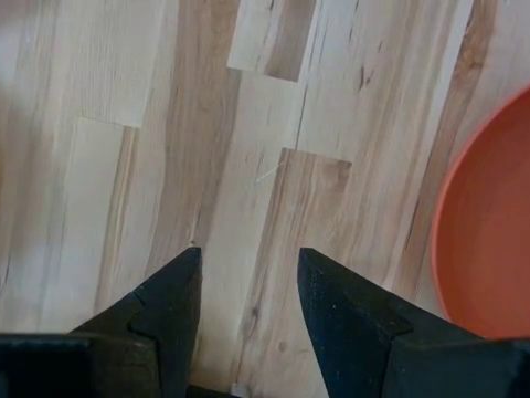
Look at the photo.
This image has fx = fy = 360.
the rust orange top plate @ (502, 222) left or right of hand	right
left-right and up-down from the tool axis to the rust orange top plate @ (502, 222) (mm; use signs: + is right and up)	[155, -27]
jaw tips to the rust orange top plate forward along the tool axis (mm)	95
